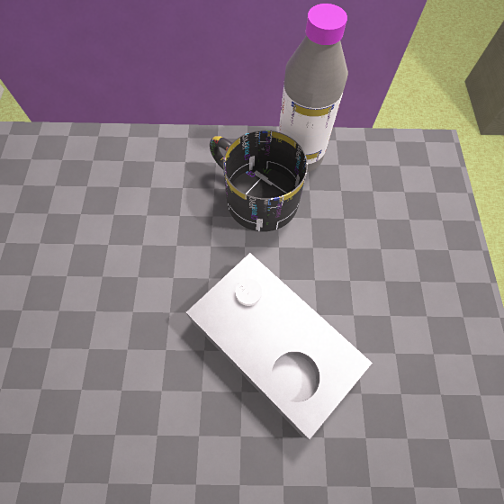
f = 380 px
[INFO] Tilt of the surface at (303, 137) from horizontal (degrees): 90
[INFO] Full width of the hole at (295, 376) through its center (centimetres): 3.9
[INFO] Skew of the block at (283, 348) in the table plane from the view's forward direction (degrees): 47
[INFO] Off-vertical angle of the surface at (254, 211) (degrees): 0
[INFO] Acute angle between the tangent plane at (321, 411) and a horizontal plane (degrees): 0
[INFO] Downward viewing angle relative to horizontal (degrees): 66
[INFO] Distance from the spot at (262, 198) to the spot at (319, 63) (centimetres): 11.9
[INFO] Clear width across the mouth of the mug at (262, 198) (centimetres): 7.7
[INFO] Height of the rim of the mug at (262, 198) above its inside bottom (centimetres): 6.0
